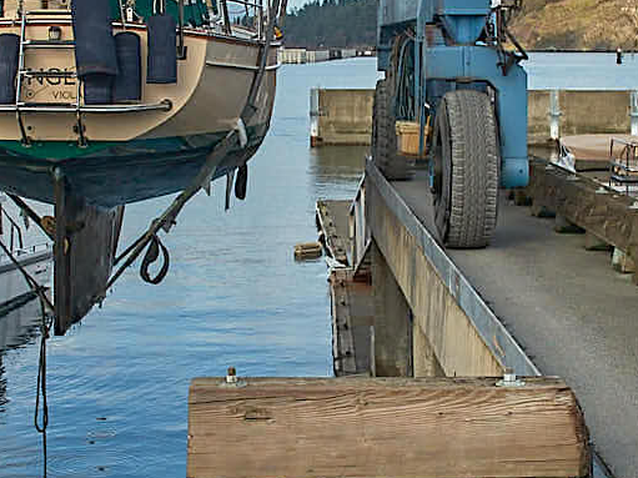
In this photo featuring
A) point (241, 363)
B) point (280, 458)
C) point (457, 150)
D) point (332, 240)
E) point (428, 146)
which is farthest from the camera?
point (332, 240)

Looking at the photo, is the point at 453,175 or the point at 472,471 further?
the point at 453,175

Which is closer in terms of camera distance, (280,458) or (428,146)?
(280,458)

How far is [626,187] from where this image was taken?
18.7 meters

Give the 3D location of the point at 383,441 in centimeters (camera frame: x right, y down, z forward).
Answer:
(24, 74, 521)

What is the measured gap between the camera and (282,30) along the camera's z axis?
1632cm

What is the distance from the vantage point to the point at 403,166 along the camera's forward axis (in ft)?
57.5

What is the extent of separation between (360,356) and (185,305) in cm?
694

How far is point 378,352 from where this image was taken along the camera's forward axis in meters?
17.3

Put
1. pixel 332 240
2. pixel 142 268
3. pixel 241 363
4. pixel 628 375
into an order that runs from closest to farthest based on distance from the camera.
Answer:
pixel 628 375 < pixel 142 268 < pixel 241 363 < pixel 332 240

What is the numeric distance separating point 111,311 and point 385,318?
9850mm

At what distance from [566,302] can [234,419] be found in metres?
4.67

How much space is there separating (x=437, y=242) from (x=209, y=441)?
22.5 feet

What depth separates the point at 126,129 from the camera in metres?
12.6

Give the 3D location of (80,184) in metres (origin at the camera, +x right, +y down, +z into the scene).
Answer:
(-2.30, -0.53, 13.50)

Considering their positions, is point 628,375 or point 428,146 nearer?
point 628,375

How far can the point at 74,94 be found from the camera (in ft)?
40.3

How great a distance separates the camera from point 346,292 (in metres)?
22.5

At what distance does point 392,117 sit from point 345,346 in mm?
4110

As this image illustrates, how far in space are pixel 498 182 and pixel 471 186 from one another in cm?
33

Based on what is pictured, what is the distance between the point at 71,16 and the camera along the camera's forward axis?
11864 mm

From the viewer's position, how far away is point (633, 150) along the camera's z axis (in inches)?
744

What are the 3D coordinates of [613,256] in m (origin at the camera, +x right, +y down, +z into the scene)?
(2.30, 0.14, 11.11)
